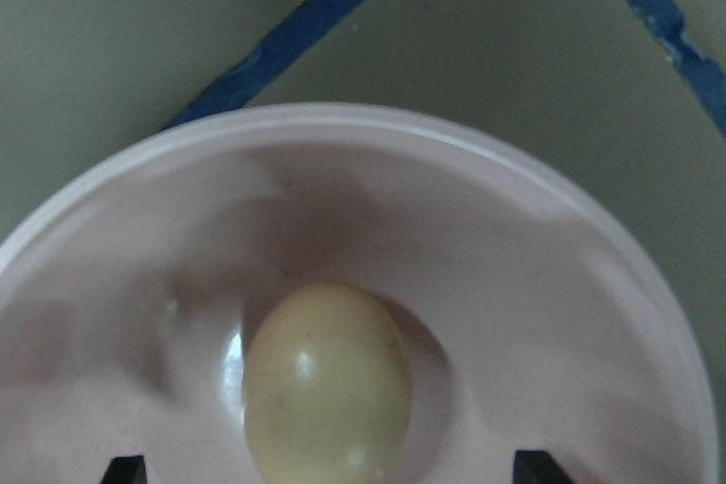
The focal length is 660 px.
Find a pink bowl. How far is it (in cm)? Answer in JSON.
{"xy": [98, 252], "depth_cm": 13.6}
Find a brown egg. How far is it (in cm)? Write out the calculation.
Pixel: (328, 395)
Edge pixels: (244, 397), (412, 397)
Size in pixels = 412 - 244 = 168 px
True size ≈ 4.0 cm
Depth = focal length · true size / size in pixels = 660 · 4.0 / 168 = 15.7 cm
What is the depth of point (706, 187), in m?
0.183
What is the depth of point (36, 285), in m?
0.125
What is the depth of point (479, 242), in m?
0.149
